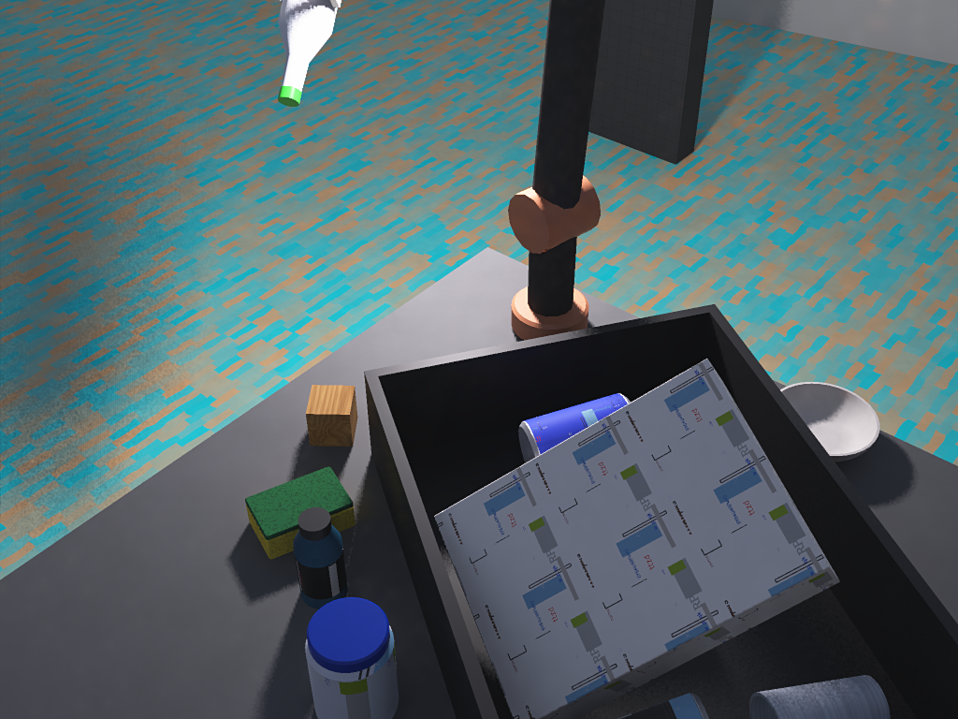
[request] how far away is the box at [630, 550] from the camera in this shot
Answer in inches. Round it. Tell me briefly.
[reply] About 38 inches.
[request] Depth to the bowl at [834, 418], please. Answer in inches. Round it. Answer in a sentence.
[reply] That's 51 inches.
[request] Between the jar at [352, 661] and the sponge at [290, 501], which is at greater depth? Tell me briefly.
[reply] The sponge, by depth.
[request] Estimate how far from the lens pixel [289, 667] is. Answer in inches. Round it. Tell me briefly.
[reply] Roughly 41 inches from the viewpoint.
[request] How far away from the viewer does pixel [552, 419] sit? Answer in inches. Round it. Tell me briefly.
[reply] Roughly 44 inches from the viewpoint.
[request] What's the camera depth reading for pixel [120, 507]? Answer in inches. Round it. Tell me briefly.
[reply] Close to 47 inches.
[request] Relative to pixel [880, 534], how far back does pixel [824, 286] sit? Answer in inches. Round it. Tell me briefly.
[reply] Approximately 59 inches.
